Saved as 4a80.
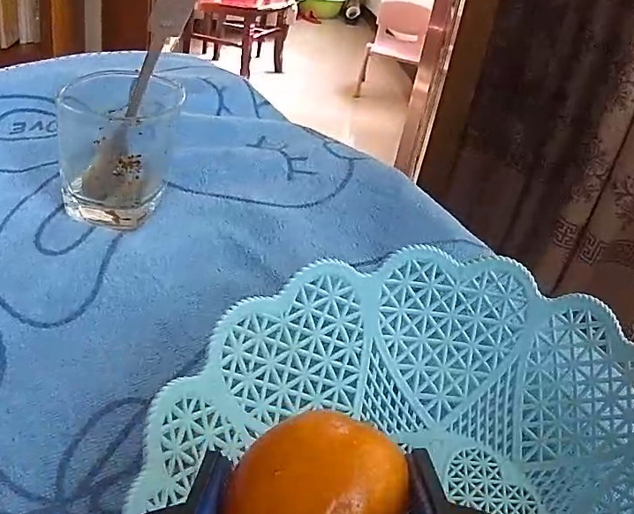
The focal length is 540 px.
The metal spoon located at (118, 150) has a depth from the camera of 27 centimetres.
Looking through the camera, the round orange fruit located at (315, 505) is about 9 centimetres away.
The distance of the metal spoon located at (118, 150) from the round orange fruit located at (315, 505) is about 23 centimetres.
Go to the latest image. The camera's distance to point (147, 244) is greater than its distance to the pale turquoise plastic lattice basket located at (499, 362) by 6 centimetres.
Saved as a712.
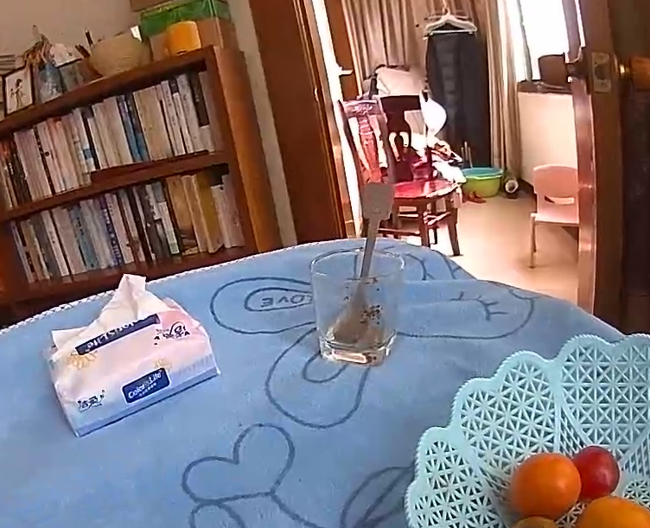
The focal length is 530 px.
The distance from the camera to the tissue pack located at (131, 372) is 37 centimetres.
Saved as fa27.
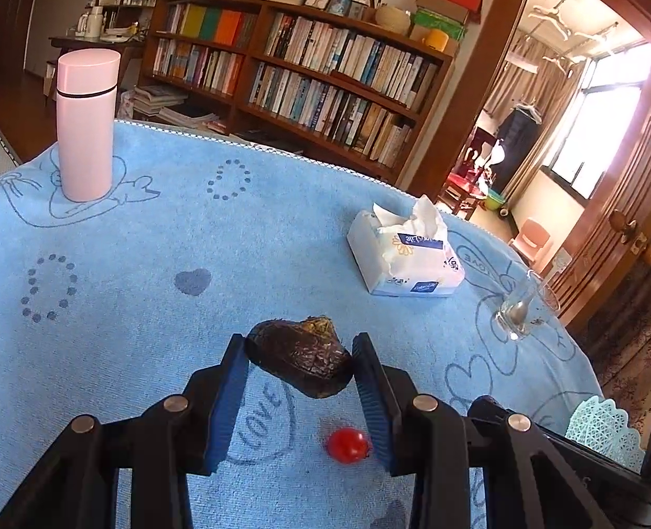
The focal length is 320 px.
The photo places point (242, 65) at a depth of 124 centimetres.
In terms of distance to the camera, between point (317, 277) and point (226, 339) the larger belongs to point (317, 277).
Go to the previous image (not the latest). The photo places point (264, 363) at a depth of 42 centimetres.
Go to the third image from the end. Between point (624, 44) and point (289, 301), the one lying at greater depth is point (624, 44).
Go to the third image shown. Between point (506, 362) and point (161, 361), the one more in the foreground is point (161, 361).
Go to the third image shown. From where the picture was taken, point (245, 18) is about 117 centimetres away.
